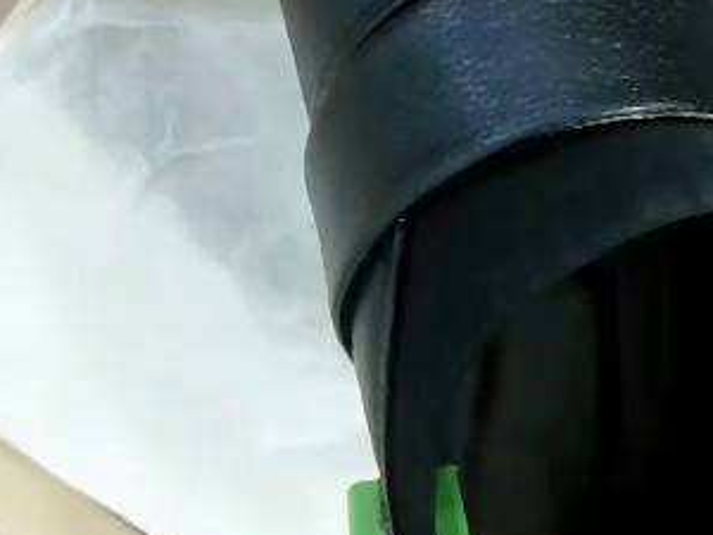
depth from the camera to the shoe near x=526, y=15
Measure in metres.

0.094 metres

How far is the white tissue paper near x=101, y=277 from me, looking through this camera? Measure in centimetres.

27.2 centimetres

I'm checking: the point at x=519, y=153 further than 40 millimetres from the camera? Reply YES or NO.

YES

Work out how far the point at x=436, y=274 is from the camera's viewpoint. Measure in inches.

3.6 inches

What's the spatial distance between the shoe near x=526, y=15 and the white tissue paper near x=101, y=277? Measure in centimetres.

20.8 centimetres

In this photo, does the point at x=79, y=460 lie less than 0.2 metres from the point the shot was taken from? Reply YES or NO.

NO

